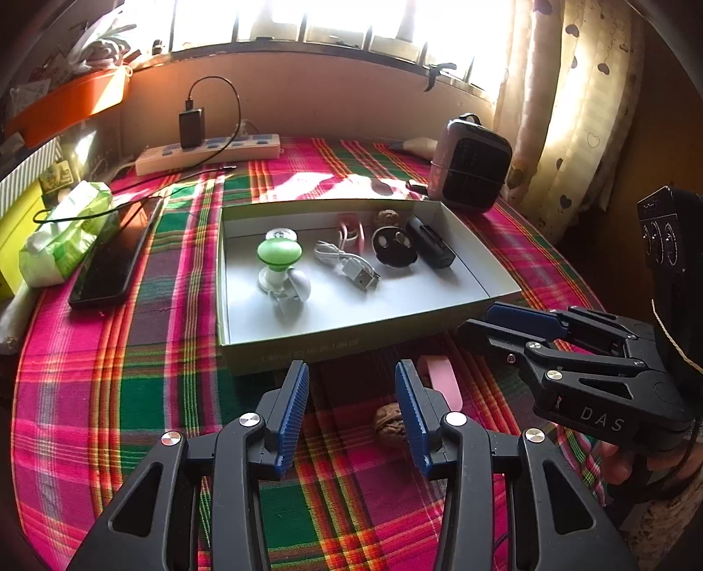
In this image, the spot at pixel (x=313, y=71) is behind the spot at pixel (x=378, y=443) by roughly 26cm.
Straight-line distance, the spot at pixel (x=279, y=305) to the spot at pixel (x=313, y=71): 52cm.
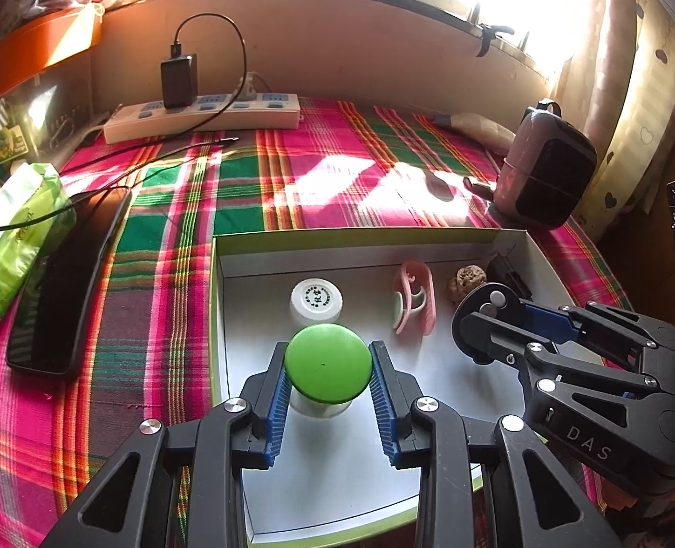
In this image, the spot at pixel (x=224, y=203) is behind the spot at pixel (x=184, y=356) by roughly 8cm.
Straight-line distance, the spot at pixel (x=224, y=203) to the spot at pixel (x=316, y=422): 17cm.
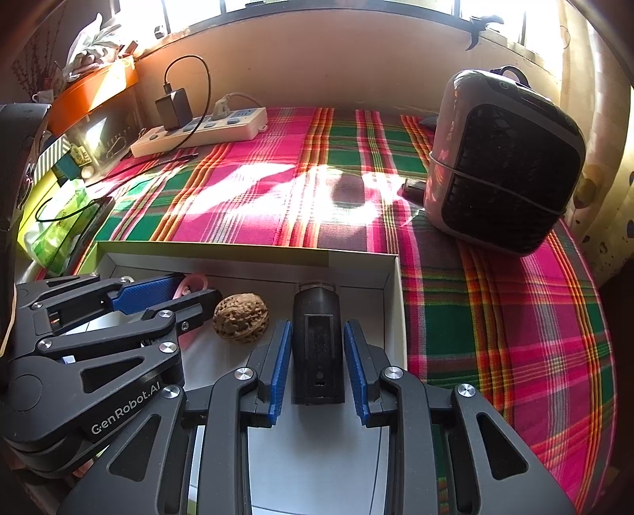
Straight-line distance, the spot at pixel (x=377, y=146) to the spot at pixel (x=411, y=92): 19cm.
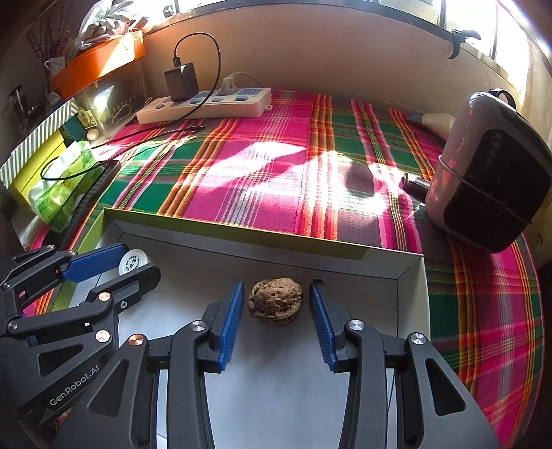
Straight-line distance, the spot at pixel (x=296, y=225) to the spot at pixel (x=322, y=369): 11cm.
